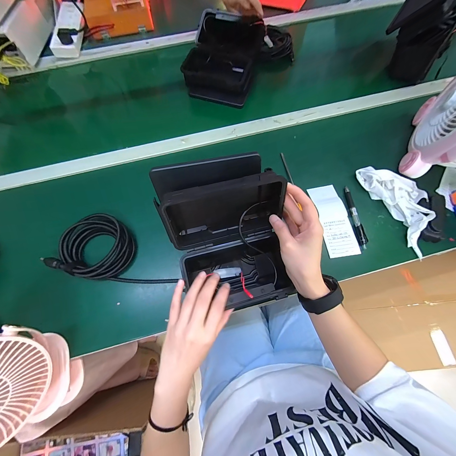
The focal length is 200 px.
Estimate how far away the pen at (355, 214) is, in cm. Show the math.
Opposite edges: (344, 188), (365, 247)
Physical size across the view ≈ 13.7 cm
Size in the image = √((365 − 344)² + (247 − 188)²) = 63 px
Depth = focal length × physical size / size in the image = 200 × 13.7 / 63 = 43.5 cm
